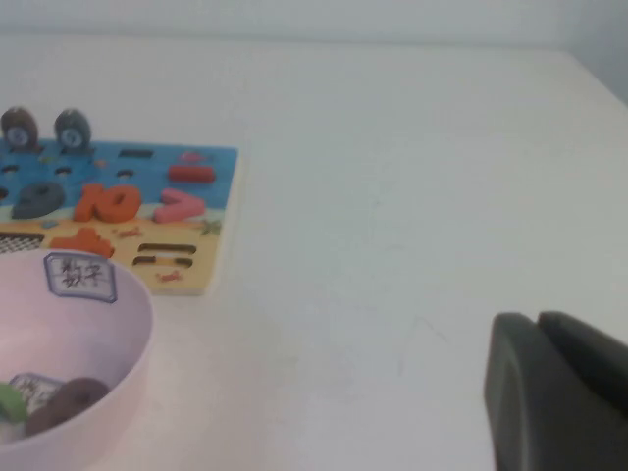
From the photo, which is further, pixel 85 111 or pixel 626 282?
pixel 85 111

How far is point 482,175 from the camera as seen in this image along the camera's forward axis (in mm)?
470

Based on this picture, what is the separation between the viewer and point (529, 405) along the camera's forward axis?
0.084 m

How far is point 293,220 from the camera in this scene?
0.412 meters

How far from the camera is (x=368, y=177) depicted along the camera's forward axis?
0.465 m

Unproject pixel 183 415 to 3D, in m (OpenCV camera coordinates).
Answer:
(-0.057, 0.080, 0.276)

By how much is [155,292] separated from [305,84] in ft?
1.152

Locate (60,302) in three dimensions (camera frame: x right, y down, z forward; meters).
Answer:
(-0.128, 0.031, 0.310)

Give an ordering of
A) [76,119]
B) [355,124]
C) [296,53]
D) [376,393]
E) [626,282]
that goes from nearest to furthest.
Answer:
[376,393] → [626,282] → [76,119] → [355,124] → [296,53]

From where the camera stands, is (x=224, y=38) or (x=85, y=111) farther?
(x=224, y=38)

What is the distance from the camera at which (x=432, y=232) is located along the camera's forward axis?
40.3cm

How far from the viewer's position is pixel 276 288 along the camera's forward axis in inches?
13.83

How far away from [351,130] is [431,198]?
0.419ft

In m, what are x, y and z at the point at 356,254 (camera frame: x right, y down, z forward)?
(0.033, 0.008, 0.382)

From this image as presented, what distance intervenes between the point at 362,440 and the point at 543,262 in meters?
0.183

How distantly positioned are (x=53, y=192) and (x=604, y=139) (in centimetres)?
45.5

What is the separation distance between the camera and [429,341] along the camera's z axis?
12.54 inches

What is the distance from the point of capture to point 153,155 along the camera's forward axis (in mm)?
472

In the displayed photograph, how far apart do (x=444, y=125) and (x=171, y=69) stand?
30.3cm

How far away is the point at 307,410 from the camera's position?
11.01 inches

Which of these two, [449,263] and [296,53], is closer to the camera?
[449,263]

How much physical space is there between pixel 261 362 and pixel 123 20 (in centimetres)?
58.9

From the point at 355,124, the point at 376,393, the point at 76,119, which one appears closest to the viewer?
the point at 376,393
